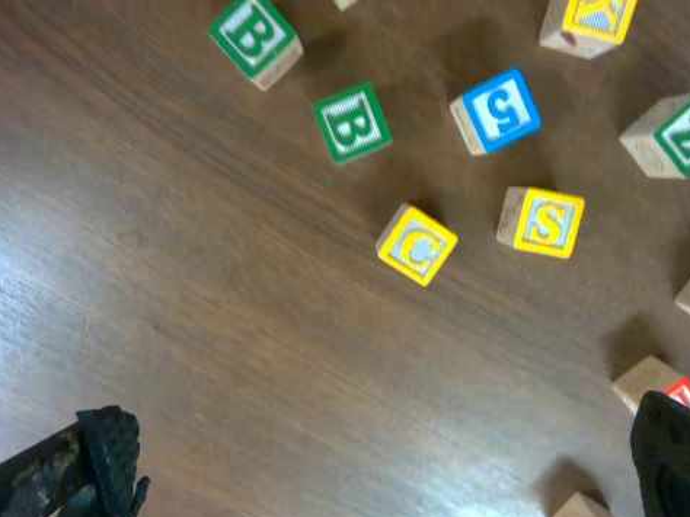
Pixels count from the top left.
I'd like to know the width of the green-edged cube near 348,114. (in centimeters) 3.0
